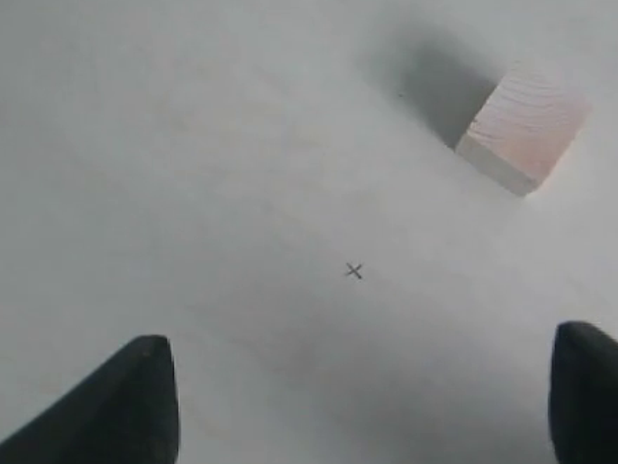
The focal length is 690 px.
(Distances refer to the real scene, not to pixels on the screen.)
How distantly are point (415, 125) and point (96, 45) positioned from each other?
0.161 m

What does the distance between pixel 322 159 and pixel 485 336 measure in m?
0.111

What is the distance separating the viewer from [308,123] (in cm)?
32.9

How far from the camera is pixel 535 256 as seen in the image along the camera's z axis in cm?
31.3

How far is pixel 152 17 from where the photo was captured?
1.122ft

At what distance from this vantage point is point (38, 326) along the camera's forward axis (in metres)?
0.334

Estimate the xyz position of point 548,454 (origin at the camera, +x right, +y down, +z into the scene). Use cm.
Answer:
(10.5, 9.7, 30.6)

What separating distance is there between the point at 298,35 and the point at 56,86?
0.120 metres

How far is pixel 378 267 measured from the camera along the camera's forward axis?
0.320 metres

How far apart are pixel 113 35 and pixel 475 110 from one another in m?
0.180

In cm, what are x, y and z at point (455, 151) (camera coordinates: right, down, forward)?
(6.8, -3.8, 31.7)

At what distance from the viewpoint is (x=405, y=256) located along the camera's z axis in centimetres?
31.9

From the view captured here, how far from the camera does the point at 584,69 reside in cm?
31.8

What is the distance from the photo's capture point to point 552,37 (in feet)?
1.053

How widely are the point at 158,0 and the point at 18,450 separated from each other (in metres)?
0.295

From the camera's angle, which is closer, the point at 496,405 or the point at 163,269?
the point at 496,405

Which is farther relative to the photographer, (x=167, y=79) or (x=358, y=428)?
(x=167, y=79)

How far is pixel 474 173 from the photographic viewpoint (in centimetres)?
31.9

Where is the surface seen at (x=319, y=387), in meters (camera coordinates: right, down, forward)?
(0.005, 0.070, 0.318)

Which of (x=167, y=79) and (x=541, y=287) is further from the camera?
(x=167, y=79)

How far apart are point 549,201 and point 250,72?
155 mm
